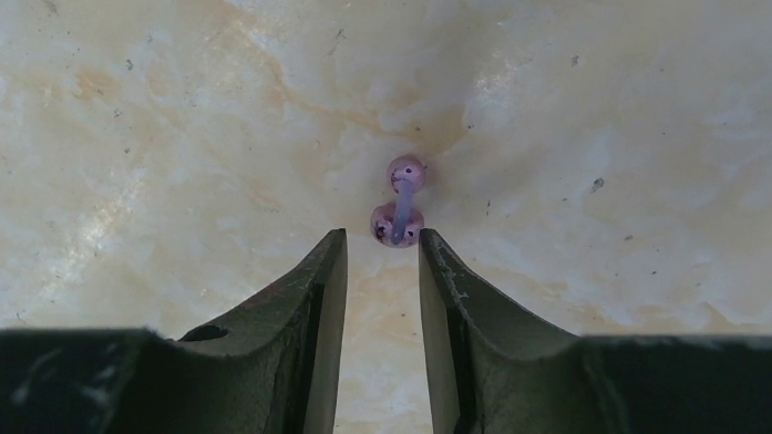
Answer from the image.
Q1. Which side of the fingers is the pale purple earbud at (399,221) on, and how far over? Use cm.
A1. From here, 0.5 cm right.

Q2. depth from camera for the pale purple earbud at (399,221)
Use cm.
A2. 16.4 cm.

